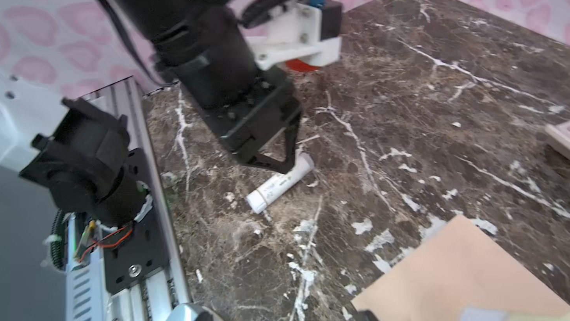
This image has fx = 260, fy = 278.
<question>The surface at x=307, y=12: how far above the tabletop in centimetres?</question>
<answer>20.4</answer>
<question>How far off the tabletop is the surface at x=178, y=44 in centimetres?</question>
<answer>22.8</answer>
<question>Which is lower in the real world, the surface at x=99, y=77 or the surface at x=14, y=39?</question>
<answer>surface at x=99, y=77</answer>
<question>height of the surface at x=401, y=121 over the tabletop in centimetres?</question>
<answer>0.0</answer>
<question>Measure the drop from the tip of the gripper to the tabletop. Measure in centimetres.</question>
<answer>19.8</answer>
